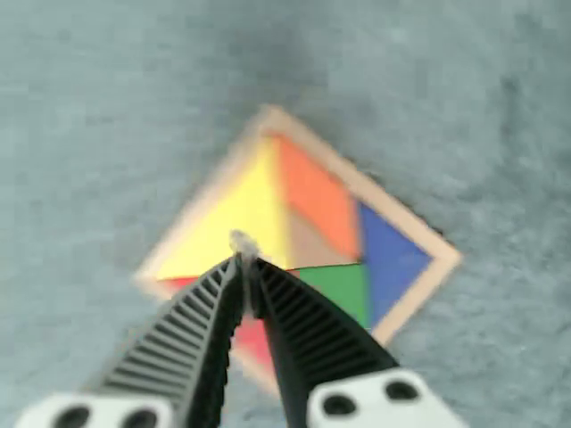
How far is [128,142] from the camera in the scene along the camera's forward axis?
0.201 m

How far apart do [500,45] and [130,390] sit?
0.183m

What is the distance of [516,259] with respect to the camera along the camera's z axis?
0.186 metres

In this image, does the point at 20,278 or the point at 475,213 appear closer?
the point at 475,213

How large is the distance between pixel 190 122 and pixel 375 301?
0.119 m

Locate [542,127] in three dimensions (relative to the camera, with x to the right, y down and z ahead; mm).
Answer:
(115, -36, 175)

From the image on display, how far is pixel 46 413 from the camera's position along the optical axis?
2.71 inches

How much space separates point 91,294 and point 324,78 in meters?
0.169

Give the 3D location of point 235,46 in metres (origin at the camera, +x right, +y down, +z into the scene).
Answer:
(-0.017, -0.070, 0.174)

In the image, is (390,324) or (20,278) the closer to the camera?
(390,324)

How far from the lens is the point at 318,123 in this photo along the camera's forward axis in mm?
179

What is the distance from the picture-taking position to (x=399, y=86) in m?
0.175

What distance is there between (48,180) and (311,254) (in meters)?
0.137

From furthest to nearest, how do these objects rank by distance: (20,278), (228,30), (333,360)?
(20,278) → (228,30) → (333,360)

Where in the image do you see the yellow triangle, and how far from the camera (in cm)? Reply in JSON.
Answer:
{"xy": [236, 209], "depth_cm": 18.7}

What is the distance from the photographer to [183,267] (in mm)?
200

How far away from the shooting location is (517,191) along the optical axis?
0.181 metres

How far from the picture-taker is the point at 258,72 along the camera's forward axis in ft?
0.578
